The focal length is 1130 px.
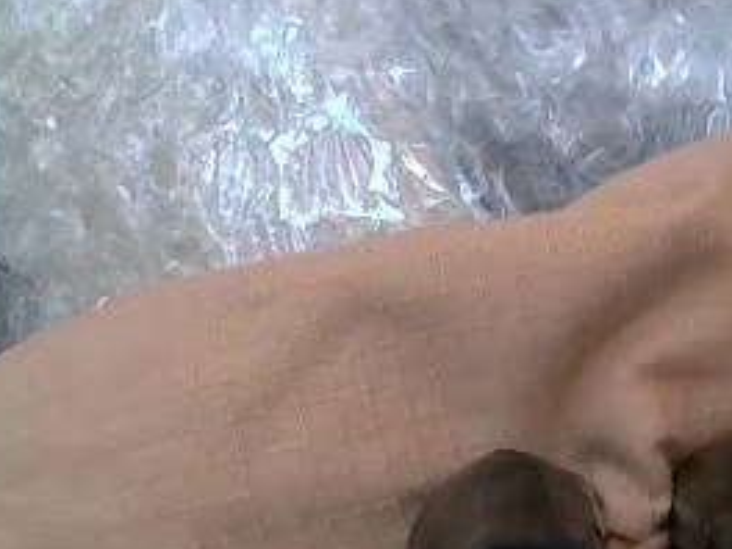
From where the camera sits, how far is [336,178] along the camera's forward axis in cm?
12.3

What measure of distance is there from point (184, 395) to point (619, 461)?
0.132 ft

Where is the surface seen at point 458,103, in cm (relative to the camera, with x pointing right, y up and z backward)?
(1.0, 1.8, -12.5)

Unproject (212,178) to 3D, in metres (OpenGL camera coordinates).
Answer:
(-0.016, 0.010, -0.127)

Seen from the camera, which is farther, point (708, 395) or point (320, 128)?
point (320, 128)

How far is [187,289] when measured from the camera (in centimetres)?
11.5

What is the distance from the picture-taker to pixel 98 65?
0.141 metres

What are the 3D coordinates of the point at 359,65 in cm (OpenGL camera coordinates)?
(0.0, 2.3, -12.8)

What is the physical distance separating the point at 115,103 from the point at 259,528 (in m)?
0.059

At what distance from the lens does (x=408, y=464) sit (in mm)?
99

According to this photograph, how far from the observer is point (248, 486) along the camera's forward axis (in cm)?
10.0

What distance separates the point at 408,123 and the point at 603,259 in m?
0.033

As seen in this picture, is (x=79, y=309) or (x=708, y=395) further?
(x=79, y=309)

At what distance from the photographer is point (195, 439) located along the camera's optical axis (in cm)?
10.3

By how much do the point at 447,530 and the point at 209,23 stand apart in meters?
0.076

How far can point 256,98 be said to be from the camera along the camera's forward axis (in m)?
0.130

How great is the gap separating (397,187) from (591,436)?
1.49 inches

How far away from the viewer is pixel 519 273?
101 mm

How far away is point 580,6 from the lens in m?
0.133
